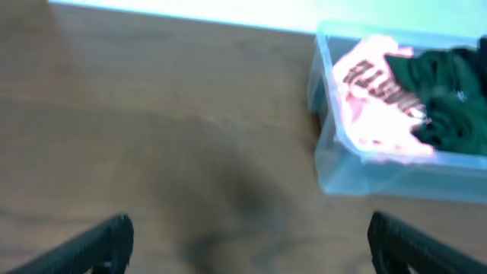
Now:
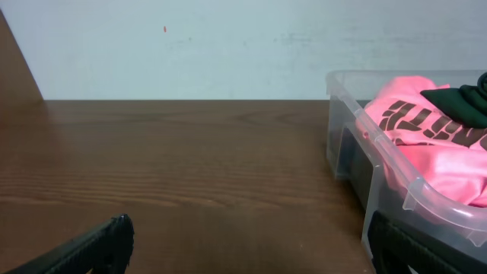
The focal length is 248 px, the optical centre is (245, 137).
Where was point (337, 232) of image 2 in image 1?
[299, 148]
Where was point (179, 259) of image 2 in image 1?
[190, 155]
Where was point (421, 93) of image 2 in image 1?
[383, 54]
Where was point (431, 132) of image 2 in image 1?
[375, 90]
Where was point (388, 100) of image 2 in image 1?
[357, 57]
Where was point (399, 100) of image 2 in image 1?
[365, 59]
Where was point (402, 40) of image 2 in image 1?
out of view
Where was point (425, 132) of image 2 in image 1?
[370, 90]
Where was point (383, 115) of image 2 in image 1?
[349, 70]
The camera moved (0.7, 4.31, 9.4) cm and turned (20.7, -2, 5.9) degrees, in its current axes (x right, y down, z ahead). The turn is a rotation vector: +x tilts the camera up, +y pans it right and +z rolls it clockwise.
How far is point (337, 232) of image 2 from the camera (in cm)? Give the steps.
In image 1: (299, 148)
Lens distortion: small
With the camera's turn undone = (299, 148) rotated by (-20.7, 2, -5.9) degrees = (319, 237)
Disparity in x = 319 − 337 = -18 px
Pixels from centre = 319 − 245 = 74 px
Depth = (focal length × move right − pixels from centre × move ahead) / disparity = (248 × 0.7 − 74 × 9.4) / (-18) = (173.6 − 695.6) / (-18) = -522 / (-18) = 29.0 cm
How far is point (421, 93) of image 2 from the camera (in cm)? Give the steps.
In image 1: (383, 54)
Lens distortion: small
With the camera's turn undone = (383, 54) rotated by (-20.7, 2, -5.9) degrees = (381, 132)
Disparity in x = 381 − 421 = -40 px
Pixels from centre = 381 − 245 = 136 px
Depth = (focal length × move right − pixels from centre × move ahead) / disparity = (248 × 0.7 − 136 × 9.4) / (-40) = (173.6 − 1278.4) / (-40) = -1104.8 / (-40) = 27.6 cm
